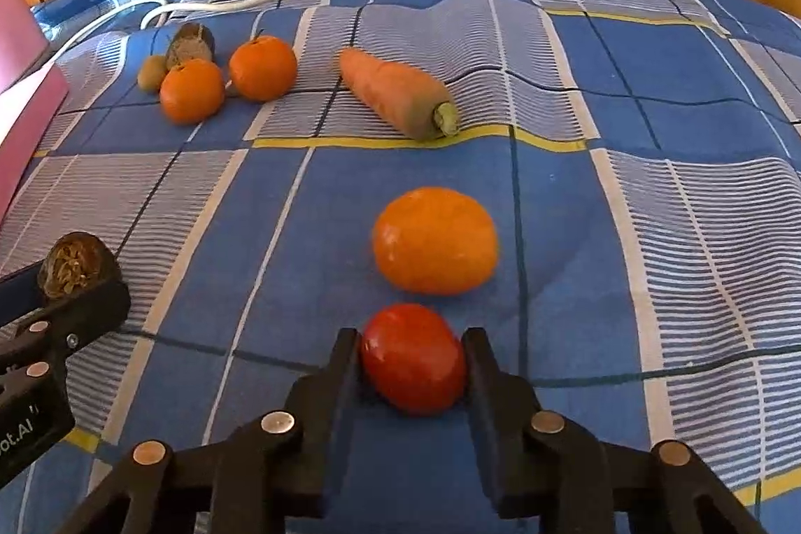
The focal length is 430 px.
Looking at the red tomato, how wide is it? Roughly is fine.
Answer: 1 inch
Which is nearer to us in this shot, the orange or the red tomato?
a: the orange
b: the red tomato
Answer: b
